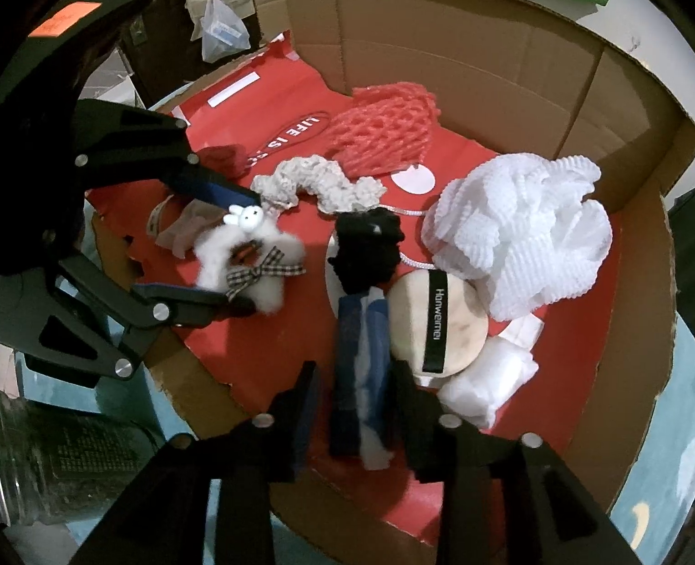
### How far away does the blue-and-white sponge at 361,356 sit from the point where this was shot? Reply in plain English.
About 115 mm from the camera.

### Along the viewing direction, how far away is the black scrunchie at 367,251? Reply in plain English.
Somewhere near 126 mm.

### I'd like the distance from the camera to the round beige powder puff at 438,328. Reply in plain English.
Close to 122 mm.

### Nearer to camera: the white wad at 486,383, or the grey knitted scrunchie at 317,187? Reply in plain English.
Should be the white wad.

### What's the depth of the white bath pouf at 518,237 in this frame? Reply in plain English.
I'd estimate 96 mm.

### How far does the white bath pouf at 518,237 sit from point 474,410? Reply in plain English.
Around 74 mm, point to point.

